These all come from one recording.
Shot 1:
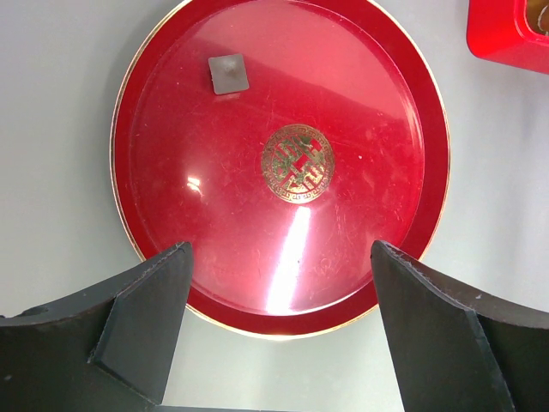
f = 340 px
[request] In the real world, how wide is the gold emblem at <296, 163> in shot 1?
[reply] 0.069 m.
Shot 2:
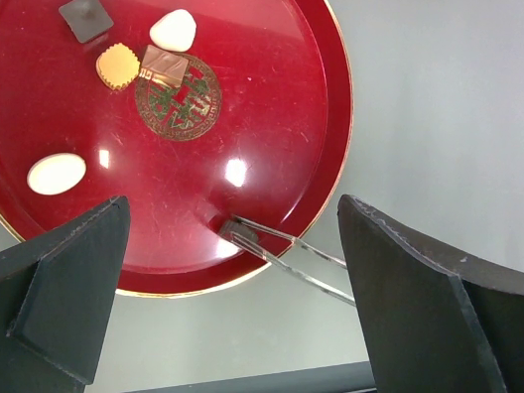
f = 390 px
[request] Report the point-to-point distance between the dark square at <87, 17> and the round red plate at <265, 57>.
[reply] 0.147 m.
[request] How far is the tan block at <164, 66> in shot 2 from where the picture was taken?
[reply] 0.298 m.
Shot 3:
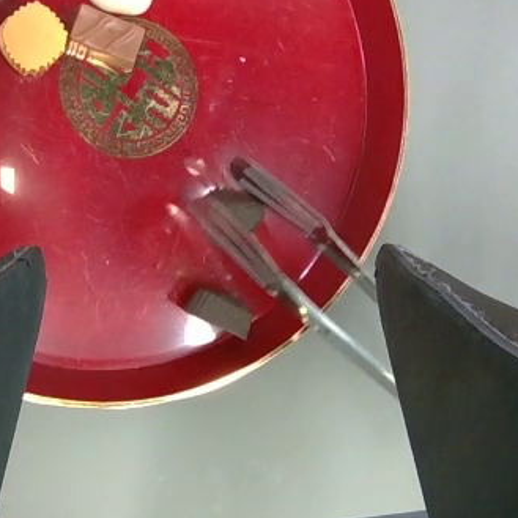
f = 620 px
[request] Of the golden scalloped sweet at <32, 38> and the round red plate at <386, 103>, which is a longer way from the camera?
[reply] The round red plate.
